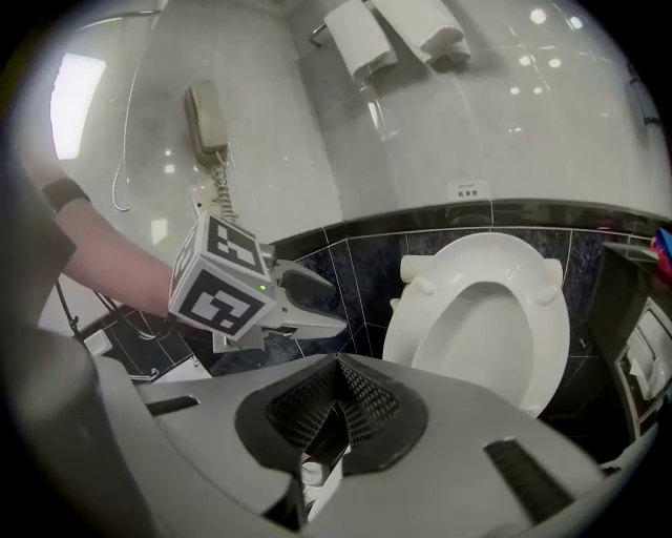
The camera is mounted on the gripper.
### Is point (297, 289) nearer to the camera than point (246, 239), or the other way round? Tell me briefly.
Point (246, 239) sits closer.

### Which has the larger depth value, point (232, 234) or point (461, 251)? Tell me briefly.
Point (461, 251), by depth.

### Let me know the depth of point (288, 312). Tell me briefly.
That's 6.1 inches.

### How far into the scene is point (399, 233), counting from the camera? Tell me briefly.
Approximately 17.9 inches.

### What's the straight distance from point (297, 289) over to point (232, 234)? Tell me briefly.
Approximately 4.8 inches.

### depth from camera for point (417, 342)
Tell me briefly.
Looks like 9.7 inches.

